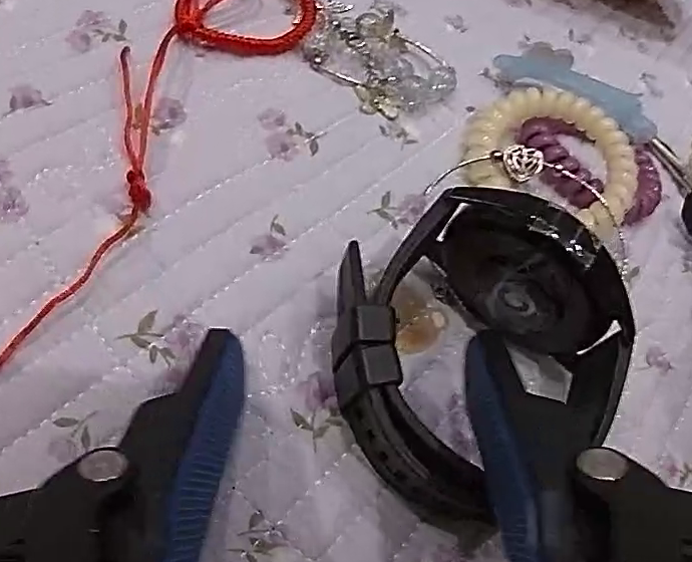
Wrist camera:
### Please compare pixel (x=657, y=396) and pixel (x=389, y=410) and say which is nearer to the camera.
Pixel (x=389, y=410).

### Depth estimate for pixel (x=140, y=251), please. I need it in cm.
13.1 cm.

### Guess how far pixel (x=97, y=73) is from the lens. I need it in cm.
14.9 cm.

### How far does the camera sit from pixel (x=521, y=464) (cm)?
8.4 cm.

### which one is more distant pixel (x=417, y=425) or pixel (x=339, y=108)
Pixel (x=339, y=108).

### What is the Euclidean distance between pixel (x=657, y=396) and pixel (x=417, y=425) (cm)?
8.3 cm.

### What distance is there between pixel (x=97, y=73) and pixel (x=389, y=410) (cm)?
11.3 cm.

